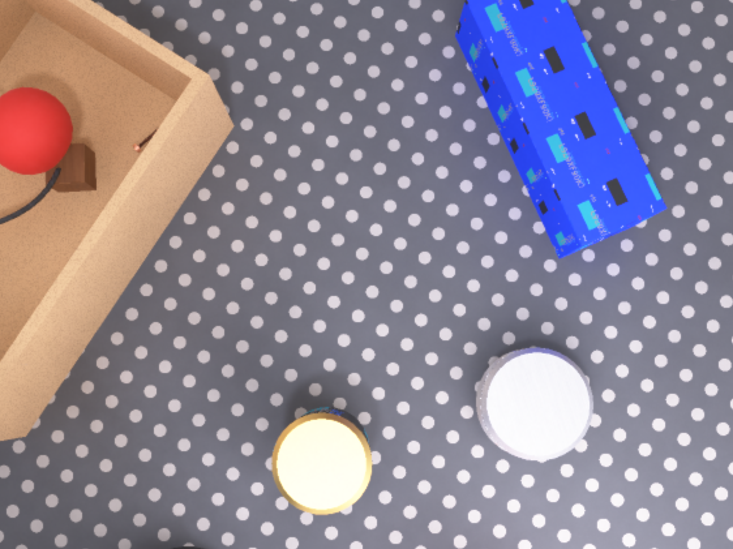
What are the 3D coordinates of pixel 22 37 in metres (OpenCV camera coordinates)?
(-0.284, -0.196, 0.716)

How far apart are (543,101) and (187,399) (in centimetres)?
35.7

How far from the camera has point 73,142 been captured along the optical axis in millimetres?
706

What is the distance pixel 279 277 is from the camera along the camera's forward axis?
0.698 metres

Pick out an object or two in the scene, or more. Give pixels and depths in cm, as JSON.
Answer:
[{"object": "block", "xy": [74, 170], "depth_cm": 67.2}, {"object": "can", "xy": [322, 460], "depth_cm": 56.1}, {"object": "box", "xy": [556, 112], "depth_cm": 64.3}]

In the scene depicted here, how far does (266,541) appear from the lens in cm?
67.3

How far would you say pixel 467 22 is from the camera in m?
0.673

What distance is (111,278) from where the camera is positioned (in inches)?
25.57

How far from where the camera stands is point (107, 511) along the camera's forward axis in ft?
2.211

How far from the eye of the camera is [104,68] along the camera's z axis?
0.714 metres

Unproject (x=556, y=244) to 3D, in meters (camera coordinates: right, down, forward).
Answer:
(0.150, -0.024, 0.692)

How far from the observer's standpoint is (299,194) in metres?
0.706
